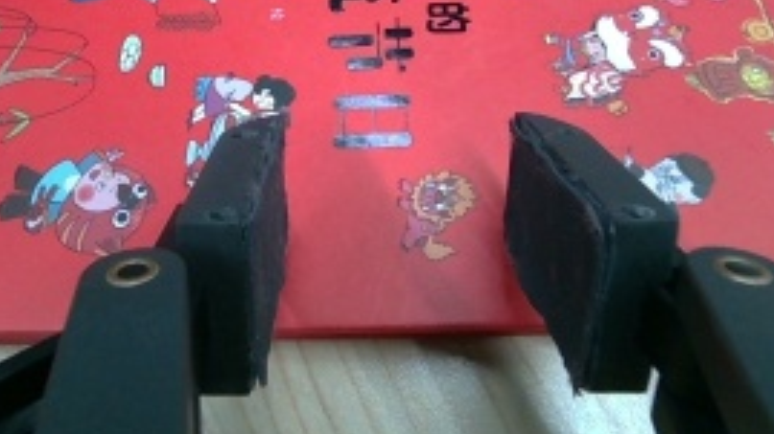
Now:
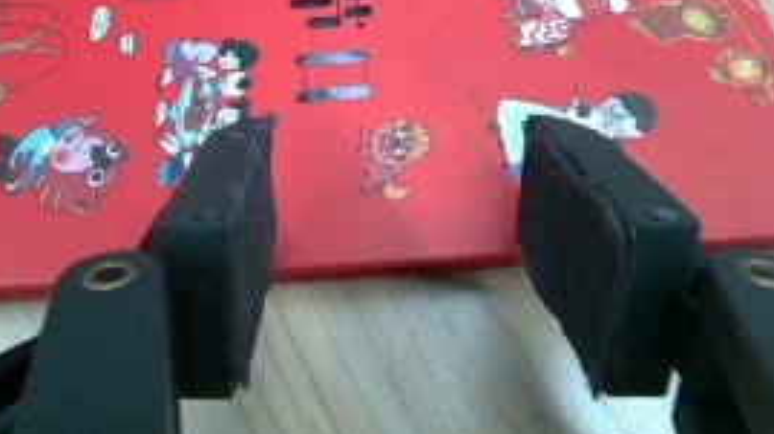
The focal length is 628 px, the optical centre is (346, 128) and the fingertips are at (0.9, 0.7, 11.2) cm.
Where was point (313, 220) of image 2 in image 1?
[349, 276]
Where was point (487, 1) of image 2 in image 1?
[535, 48]
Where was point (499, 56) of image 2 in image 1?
[547, 107]
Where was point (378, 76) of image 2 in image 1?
[420, 123]
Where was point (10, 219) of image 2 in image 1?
[29, 259]
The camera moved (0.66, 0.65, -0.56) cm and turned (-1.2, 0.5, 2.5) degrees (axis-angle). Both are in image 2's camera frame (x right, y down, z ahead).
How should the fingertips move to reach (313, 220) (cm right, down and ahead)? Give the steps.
In image 1: (349, 276)
Lens distortion: small
With the camera's turn undone = (349, 276) rotated by (1.2, -0.5, -2.5) degrees = (350, 262)
Shift in y = 262 - 220 = 42 px
Pixels from centre = 262 - 128 = 134 px
Depth = (focal length * move down - pixels from centre * move ahead) / shift = (628 * 0.65 - 134 * (-0.56)) / 42 = (408.2 - (-75.04)) / 42 = 483.24 / 42 = 11.5 cm
Right of the camera = (x - centre x) * depth / focal length = (313 - 346) * 11.5 / 628 = -0.6 cm
Down from the camera = (y - centre y) * depth / focal length = (220 - 128) * 11.5 / 628 = 1.7 cm
From the fingertips = (right, down, depth) - fingertips = (-0.6, 1.7, 11.5) - (0.9, 0.7, 11.2) = (-1.5, 1.0, 0.3) cm
Between the fingers? maybe
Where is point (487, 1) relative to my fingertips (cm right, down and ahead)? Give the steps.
In image 1: (535, 48)
Lens distortion: small
With the camera's turn undone = (535, 48) rotated by (1.2, -0.5, -2.5) degrees = (526, 27)
Shift in x = 526 - 487 = 39 px
Pixels from centre = 526 - 346 = 180 px
Depth = (focal length * move right - pixels from centre * move ahead) / shift = (628 * 0.66 - 180 * (-0.56)) / 39 = (414.48 - (-100.8)) / 39 = 515.28 / 39 = 13.2 cm
Right of the camera = (x - centre x) * depth / focal length = (487 - 346) * 13.2 / 628 = 3.0 cm
Down from the camera = (y - centre y) * depth / focal length = (1 - 128) * 13.2 / 628 = -2.7 cm
From the fingertips = (right, down, depth) - fingertips = (3.0, -2.7, 13.2) - (0.9, 0.7, 11.2) = (2.1, -3.4, 2.0) cm
Between the fingers? no
